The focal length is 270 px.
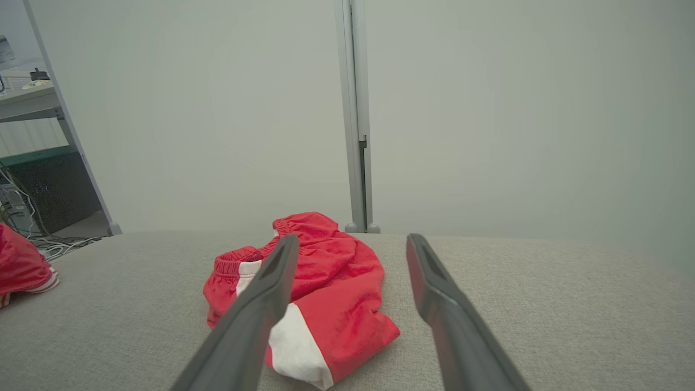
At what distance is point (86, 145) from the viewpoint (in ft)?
2.99

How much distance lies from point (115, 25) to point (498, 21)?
102.0 centimetres

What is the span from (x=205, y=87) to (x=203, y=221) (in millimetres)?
441

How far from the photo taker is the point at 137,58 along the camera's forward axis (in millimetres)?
761

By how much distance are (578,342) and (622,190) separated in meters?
0.64

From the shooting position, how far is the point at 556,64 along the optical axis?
57.0cm

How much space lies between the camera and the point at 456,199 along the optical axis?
73.3cm

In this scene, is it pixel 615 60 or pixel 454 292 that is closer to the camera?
pixel 454 292

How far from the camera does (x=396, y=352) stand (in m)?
0.23

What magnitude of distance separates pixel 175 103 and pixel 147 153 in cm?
21.0

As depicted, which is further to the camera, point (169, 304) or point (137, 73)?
point (137, 73)

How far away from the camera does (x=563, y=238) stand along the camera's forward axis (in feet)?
2.30

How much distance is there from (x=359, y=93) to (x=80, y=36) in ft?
2.89

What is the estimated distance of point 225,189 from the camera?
0.87 m

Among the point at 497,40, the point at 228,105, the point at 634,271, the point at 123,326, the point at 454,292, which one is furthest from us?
the point at 228,105

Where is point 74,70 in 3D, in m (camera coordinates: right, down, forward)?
(-0.877, -0.471, 0.811)

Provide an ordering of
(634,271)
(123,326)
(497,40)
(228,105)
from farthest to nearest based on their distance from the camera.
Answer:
(228,105) > (497,40) > (634,271) > (123,326)

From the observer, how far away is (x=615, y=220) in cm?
66.0

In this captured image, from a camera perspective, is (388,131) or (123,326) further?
(388,131)

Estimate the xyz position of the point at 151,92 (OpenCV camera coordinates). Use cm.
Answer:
(-59.7, -38.0, 79.3)

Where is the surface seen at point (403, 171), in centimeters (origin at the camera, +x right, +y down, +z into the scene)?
(15.1, -12.7, 73.6)

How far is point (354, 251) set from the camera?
33.6cm

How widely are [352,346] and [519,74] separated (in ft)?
2.27
